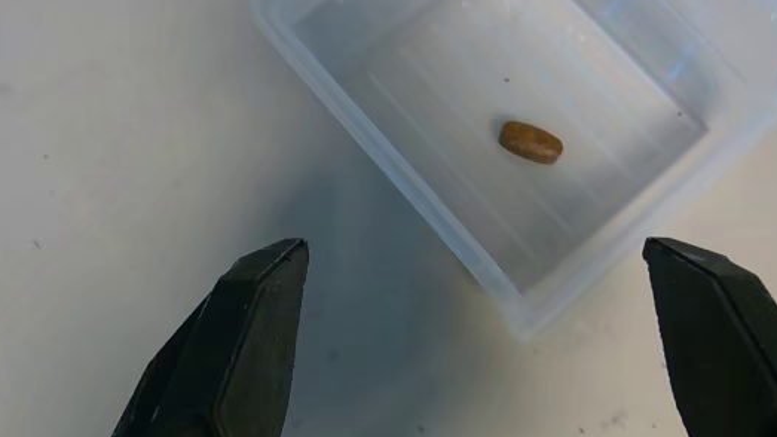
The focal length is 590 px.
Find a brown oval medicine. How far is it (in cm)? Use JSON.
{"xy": [525, 140], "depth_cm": 17.2}
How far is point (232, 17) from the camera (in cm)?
20.2
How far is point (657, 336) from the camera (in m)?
0.171
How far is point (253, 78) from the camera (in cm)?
19.5
